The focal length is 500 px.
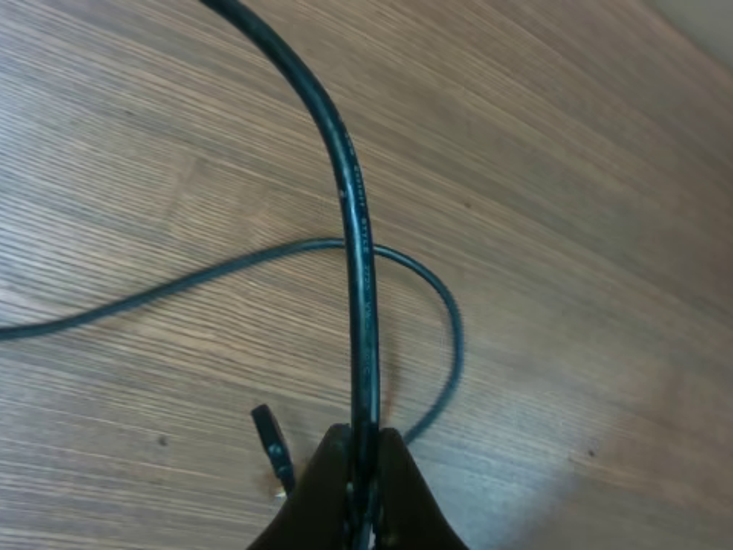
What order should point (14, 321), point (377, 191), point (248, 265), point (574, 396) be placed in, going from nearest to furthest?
point (14, 321)
point (248, 265)
point (377, 191)
point (574, 396)

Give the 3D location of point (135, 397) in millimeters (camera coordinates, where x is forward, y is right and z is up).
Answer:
(228, -107, -57)

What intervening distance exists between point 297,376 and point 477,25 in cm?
26.2

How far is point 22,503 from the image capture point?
0.207 meters

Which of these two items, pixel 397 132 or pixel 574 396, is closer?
pixel 397 132

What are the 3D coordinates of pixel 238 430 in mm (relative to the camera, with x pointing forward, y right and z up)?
(246, -63, -77)

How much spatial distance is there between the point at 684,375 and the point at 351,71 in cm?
33.8

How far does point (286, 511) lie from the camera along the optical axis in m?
0.062

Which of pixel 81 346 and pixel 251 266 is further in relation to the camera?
pixel 251 266

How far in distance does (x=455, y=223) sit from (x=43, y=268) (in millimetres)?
222

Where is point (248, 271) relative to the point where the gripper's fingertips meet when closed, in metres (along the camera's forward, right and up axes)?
(0.161, -0.060, 0.036)

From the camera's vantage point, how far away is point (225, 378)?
246 millimetres

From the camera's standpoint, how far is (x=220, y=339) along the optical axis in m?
0.247

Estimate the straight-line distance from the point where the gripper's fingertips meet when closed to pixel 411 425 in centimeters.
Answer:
19.7

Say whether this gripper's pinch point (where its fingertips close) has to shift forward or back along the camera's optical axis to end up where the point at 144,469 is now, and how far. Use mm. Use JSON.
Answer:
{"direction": "forward", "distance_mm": 131}

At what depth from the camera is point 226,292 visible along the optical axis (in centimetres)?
25.1

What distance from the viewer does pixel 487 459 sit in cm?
30.2

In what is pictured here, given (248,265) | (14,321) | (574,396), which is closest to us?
(14,321)

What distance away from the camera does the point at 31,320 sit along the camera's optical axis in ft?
0.707

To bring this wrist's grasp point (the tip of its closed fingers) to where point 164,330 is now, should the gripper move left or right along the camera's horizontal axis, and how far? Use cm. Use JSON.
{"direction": "left", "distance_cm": 9.6}

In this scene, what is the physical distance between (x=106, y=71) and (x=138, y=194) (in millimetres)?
62

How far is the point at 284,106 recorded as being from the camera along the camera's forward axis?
0.274 meters

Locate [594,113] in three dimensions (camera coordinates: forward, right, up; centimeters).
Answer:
(37.4, 17.3, 12.2)

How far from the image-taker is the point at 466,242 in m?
0.313

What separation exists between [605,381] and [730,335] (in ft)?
0.502

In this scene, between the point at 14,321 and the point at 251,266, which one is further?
the point at 251,266

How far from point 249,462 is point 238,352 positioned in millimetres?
55
